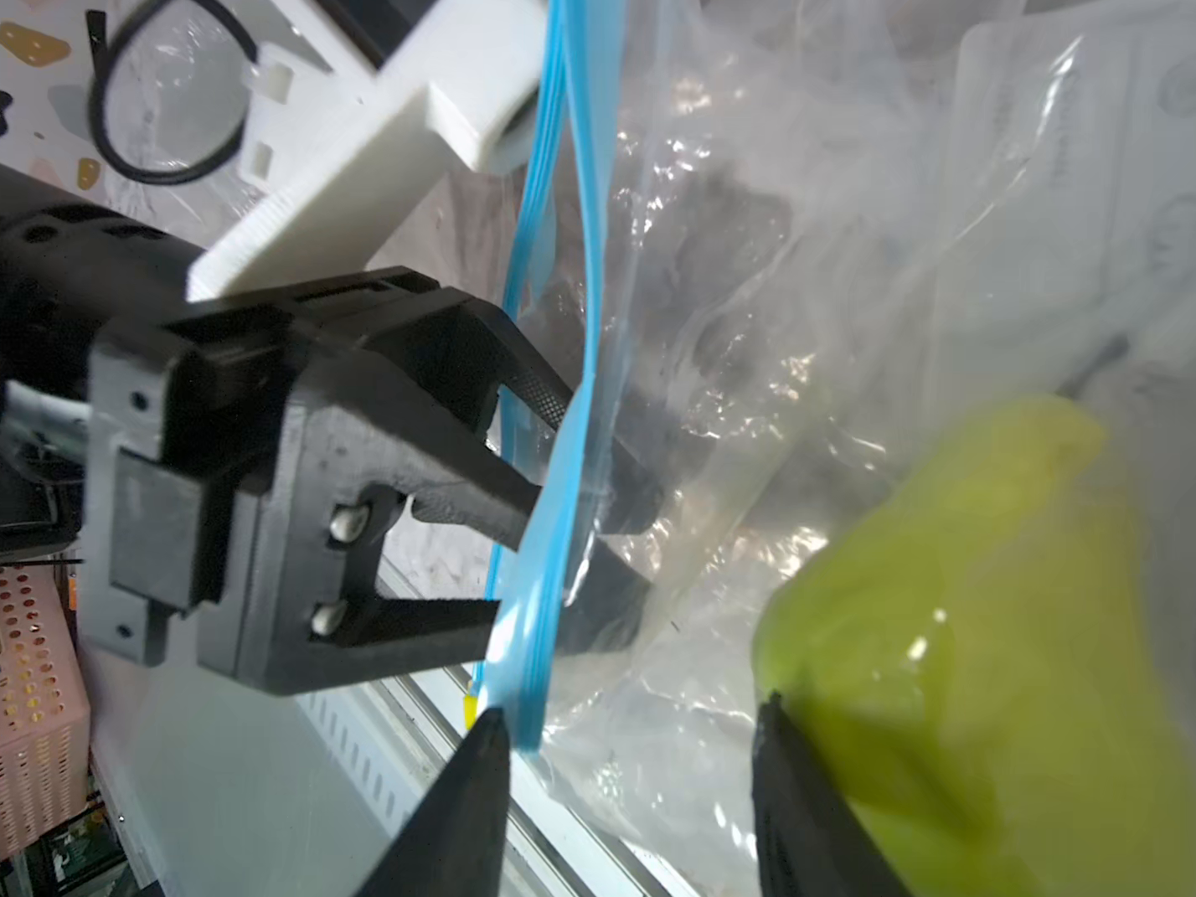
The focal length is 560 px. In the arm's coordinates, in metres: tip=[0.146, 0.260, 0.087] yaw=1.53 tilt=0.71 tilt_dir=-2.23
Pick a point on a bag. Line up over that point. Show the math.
Bag: at (840, 224)
Going straight down, the gripper lands at: (790, 596)
Error right in the image ≈ 0.011 m
Error up in the image ≈ 0.093 m
Image right, in the arm's axes = (cos(yaw), sin(yaw)) = (cos(1.53), sin(1.53)) = (0.041, 0.999)
Image up, in the arm's axes = (-sin(yaw), cos(yaw)) = (-0.999, 0.041)
Move = error right × image right + error up × image up = 0.011 × (0.041, 0.999) + 0.093 × (-0.999, 0.041) = (-0.092, 0.015) m
Target = tip + move = (0.146, 0.260) + (-0.092, 0.015) = (0.054, 0.275) m
Length of the move = √((-0.092)² + 0.015²) = 0.093 m
Lined up before the move (within 0.02 m)? 0.093 ≥ 0.02, so no
